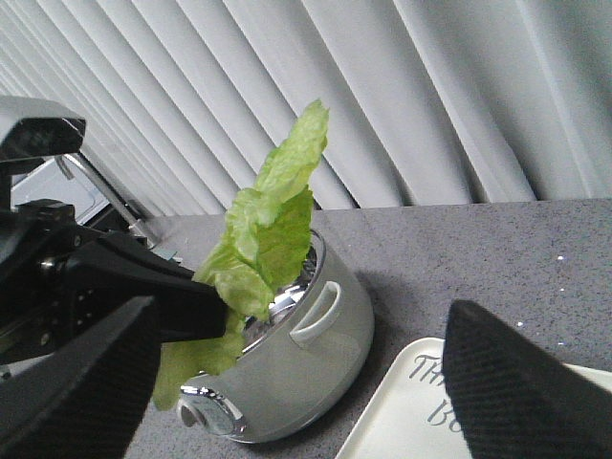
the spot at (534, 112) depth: 22.2 inches.
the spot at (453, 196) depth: 28.4 inches.
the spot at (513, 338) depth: 3.8 inches.
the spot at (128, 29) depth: 37.1 inches.
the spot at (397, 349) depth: 21.4 inches.
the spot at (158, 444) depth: 25.7 inches.
